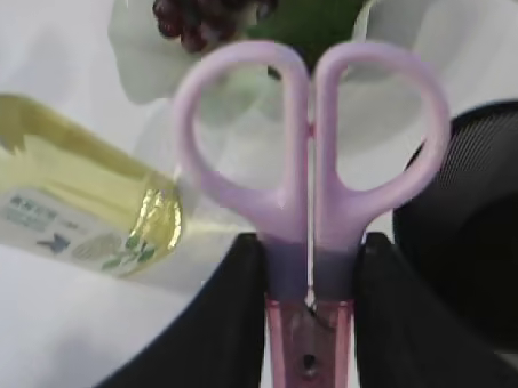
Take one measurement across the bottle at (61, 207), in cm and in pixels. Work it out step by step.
Real size ≈ 6.8 cm
Edge pixels: (42, 254), (92, 134)
Size in the image = √((92 - 42)² + (254 - 134)²) = 130 px
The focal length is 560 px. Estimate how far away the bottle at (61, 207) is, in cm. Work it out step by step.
Distance from the camera = focal length × real size / size in the image = 560 × 6.8 / 130 = 29.3 cm
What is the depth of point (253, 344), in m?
0.094
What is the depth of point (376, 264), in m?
0.101
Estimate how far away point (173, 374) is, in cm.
7.0
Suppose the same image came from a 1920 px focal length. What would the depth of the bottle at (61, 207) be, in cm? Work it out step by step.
Distance from the camera = focal length × real size / size in the image = 1920 × 6.8 / 130 = 100.4 cm
